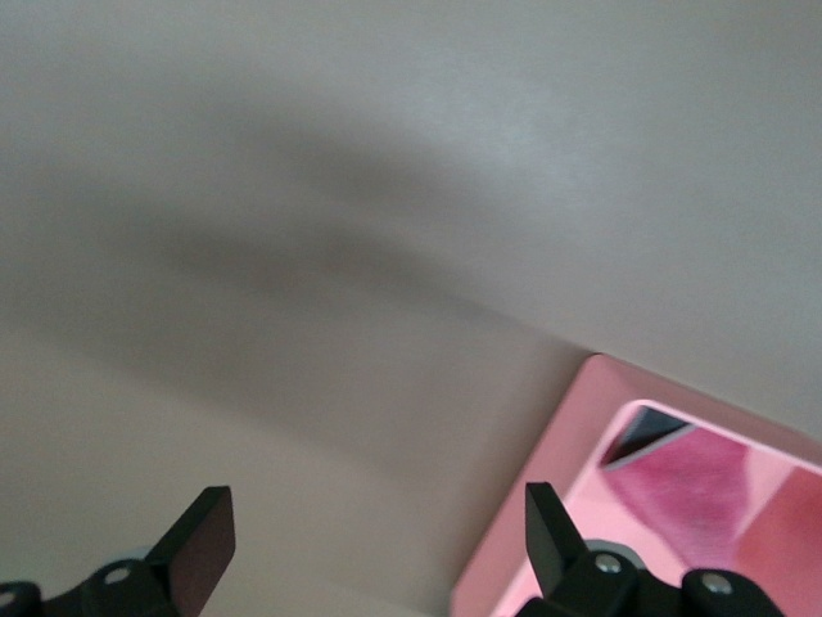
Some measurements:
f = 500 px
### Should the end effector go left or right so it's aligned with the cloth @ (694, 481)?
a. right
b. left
a

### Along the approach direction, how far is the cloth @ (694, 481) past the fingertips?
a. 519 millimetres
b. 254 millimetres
b

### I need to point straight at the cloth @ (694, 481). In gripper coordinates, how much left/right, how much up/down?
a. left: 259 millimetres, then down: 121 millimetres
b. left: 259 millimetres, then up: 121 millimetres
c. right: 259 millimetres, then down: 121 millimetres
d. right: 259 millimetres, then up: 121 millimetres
c

